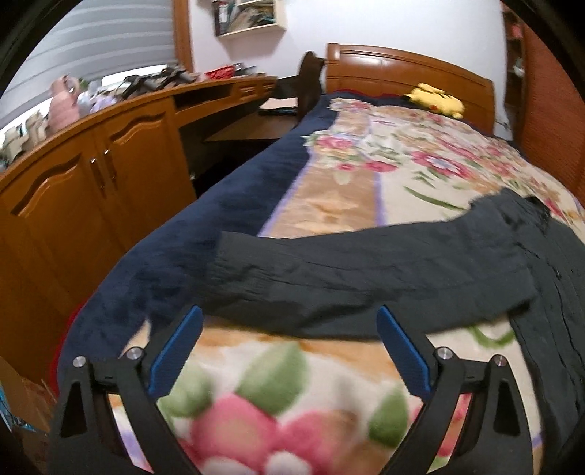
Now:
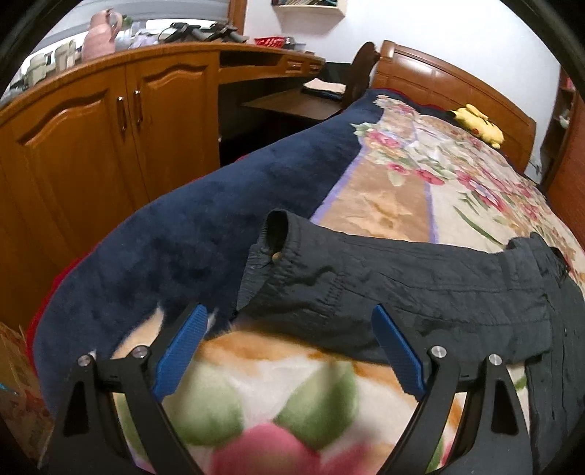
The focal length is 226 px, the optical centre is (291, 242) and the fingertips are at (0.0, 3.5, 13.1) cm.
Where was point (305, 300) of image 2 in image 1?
[237, 293]
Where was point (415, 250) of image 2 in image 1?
[353, 237]
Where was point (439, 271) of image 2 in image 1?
[380, 249]
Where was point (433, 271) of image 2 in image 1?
[373, 251]
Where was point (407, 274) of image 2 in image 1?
[343, 259]
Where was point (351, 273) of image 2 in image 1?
[276, 266]
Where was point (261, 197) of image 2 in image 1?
[216, 225]
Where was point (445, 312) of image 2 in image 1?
[386, 284]
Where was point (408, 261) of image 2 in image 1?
[345, 247]
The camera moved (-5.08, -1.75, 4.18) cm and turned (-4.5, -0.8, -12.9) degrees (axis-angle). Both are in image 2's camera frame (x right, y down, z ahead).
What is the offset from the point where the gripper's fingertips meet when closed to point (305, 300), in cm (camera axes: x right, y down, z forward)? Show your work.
Match in image 1: (237, 293)
Lens distortion: small
With the camera's turn undone = (237, 293) rotated by (4.5, 0.8, 12.9) degrees = (233, 262)
Disparity in x = 233 - 305 = -72 px
Pixels from centre = 233 - 291 = -58 px
Depth = (focal length * move right - pixels from centre * move ahead) / disparity = (226 * (-5.08) - (-58) * 4.18) / (-72) = (-1148.08 - (-242.44)) / (-72) = -905.64 / (-72) = 12.6 cm
Right of the camera = (x - centre x) * depth / focal length = (305 - 291) * 12.6 / 226 = 0.8 cm
Down from the camera = (y - centre y) * depth / focal length = (300 - 242) * 12.6 / 226 = 3.2 cm
Offset = (right, down, depth) - fingertips = (0.8, 3.2, 12.6) - (0.0, 3.5, 13.1) = (0.8, -0.3, -0.5) cm
Is that point where the fingertips would close? yes
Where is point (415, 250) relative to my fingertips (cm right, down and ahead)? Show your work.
Match in image 1: (353, 237)
Lens distortion: too large to triangulate
Estimated depth ≈ 21.3 cm
Right of the camera ≈ 13.1 cm
Down from the camera ≈ 0.8 cm
Offset = (right, down, depth) - fingertips = (13.1, 0.8, 21.3) - (0.0, 3.5, 13.1) = (13.1, -2.7, 8.2) cm
Is that point where the fingertips would close? no
